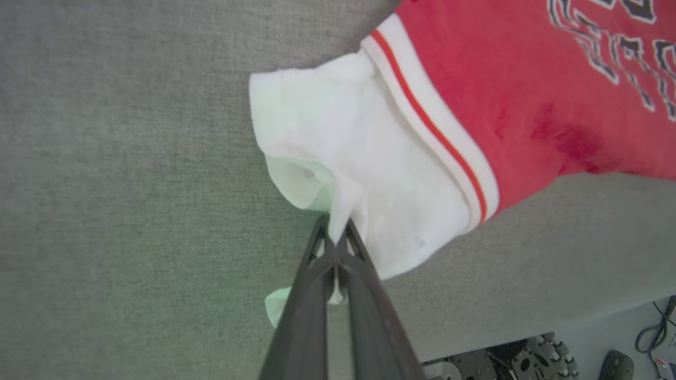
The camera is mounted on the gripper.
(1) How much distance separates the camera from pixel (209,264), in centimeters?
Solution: Approx. 12.0cm
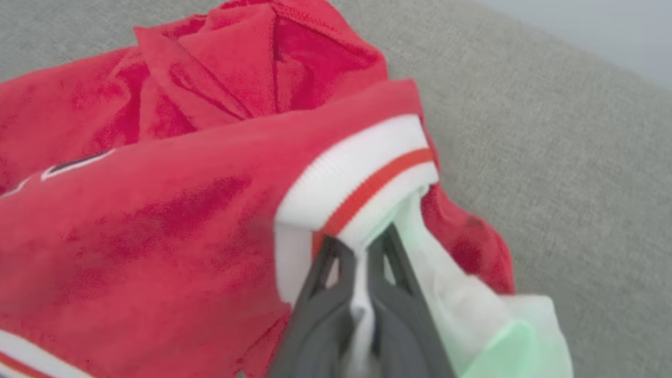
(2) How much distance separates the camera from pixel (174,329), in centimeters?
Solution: Approx. 13.4cm
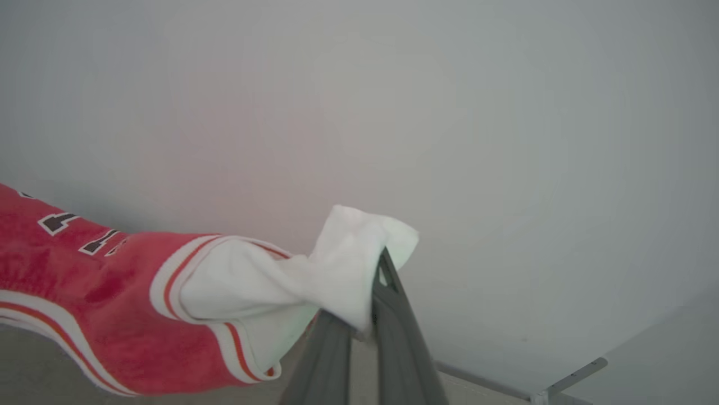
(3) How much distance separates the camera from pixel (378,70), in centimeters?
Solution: Approx. 23.8cm
